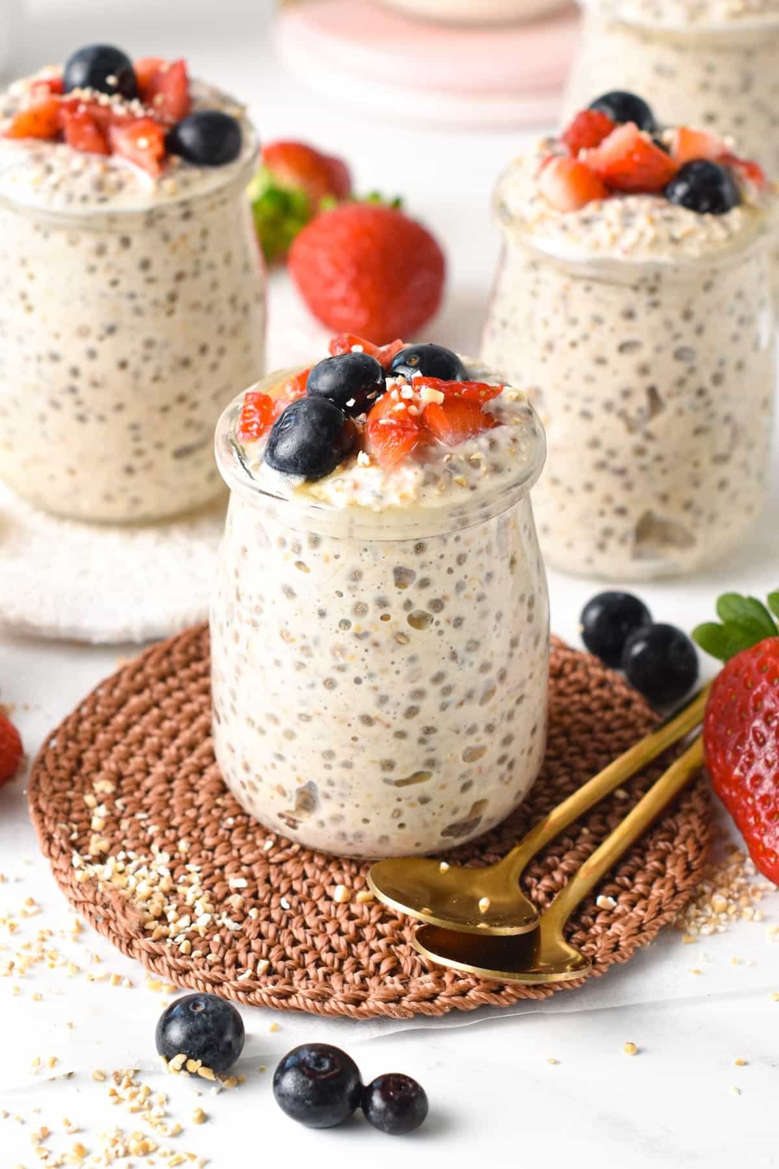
the brown crochet coaster at 277,890 length: 13.9 centimetres
width across the glass jar at 380,662: 6.8 centimetres
the fresh strawberry at 368,270 width across: 3.7 centimetres
the chopped strawberry piece at 631,162 aperture needed: 1.5 centimetres
depth of the glass jar at 380,662: 49.1 centimetres
the blueberry at 309,438 measured width: 1.8 centimetres
